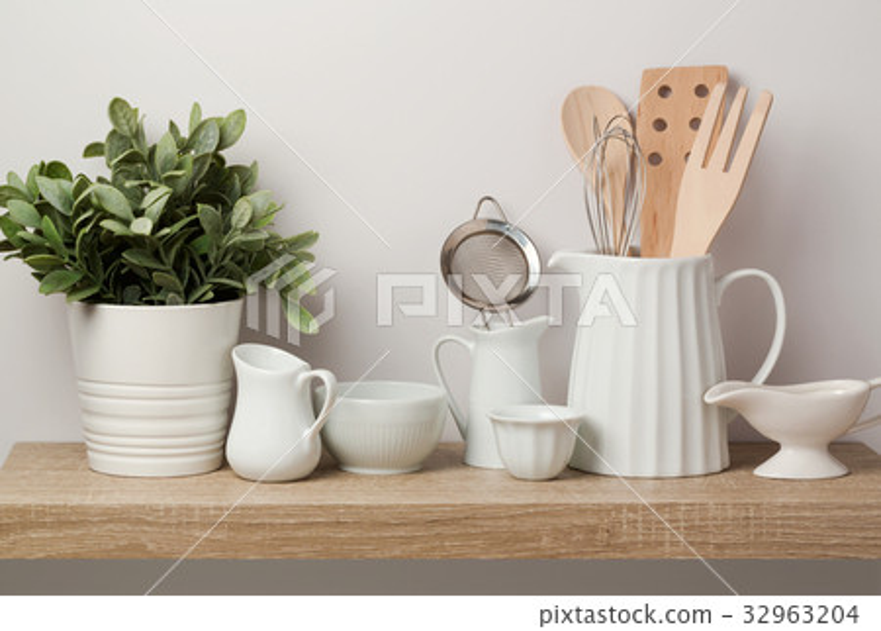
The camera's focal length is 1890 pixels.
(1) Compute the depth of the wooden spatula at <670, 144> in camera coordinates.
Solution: about 156 centimetres
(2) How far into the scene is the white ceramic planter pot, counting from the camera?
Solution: about 146 centimetres
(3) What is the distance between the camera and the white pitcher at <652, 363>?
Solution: about 148 centimetres
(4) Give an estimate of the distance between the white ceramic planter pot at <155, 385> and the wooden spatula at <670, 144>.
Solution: about 46 centimetres
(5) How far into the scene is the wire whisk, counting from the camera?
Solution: about 156 centimetres
